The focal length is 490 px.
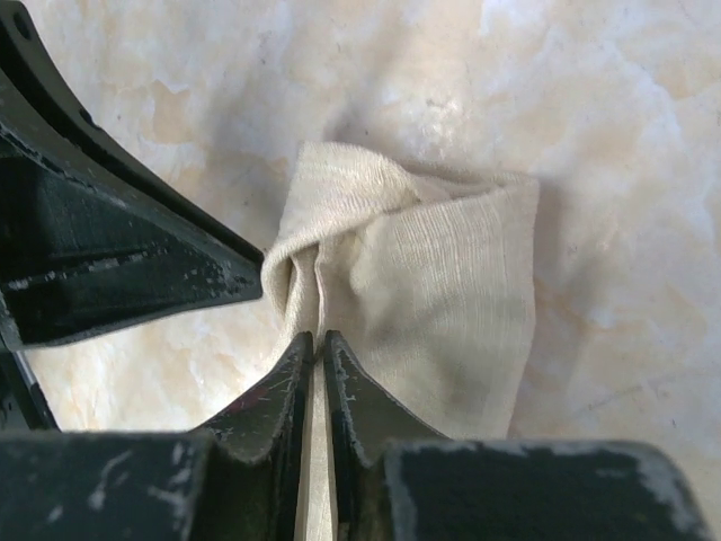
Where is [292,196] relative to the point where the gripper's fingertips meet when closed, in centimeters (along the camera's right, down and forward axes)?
(-1.0, -4.5, 0.8)

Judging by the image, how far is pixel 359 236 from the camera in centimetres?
14.6

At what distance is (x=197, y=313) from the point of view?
231mm

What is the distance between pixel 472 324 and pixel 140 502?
0.119 m

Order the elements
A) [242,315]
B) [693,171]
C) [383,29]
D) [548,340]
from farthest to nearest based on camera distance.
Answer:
[242,315] > [383,29] > [548,340] > [693,171]

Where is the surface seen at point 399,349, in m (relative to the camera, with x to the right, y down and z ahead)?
(0.012, 0.025, 0.152)

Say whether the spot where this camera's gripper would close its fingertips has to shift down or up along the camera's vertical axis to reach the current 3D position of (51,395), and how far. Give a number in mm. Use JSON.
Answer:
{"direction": "down", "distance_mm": 68}

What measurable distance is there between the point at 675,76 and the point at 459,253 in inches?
2.60

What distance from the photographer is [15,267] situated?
0.142 meters

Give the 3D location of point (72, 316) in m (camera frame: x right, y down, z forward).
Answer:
(-0.095, 0.015, 0.155)

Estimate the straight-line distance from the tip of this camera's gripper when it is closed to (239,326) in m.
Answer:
0.079

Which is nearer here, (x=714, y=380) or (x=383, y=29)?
(x=714, y=380)

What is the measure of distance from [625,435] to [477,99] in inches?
4.04

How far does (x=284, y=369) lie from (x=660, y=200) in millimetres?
101

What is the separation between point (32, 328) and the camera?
5.82 inches

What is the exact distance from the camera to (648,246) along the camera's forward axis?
0.415 feet

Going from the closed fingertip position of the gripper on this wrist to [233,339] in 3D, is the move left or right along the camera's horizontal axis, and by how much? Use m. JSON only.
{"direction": "left", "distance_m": 0.045}

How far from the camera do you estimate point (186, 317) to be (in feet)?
0.774

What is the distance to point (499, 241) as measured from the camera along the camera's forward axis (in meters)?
0.134

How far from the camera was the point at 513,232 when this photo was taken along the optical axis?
0.440 ft

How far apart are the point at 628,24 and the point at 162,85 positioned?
19.8 cm

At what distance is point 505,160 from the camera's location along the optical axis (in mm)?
145

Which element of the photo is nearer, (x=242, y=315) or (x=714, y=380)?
(x=714, y=380)

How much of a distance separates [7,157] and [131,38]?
148 mm

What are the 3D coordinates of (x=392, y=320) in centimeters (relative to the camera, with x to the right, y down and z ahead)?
(1.0, 1.5, 15.0)

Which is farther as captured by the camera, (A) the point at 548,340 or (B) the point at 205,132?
(B) the point at 205,132

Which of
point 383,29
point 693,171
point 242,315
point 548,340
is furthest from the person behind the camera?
point 242,315
